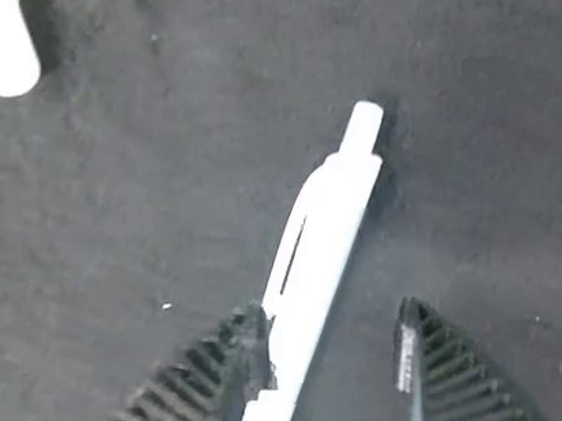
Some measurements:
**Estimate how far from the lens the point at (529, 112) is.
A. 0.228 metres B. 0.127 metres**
B

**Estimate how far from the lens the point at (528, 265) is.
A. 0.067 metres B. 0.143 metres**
B

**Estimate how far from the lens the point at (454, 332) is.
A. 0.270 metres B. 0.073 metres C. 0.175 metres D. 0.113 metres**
D

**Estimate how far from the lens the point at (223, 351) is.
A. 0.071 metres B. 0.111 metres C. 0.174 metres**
B

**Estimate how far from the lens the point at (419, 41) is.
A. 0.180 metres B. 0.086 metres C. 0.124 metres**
C

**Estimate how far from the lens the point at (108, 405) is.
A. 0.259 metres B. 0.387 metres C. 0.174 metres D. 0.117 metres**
C

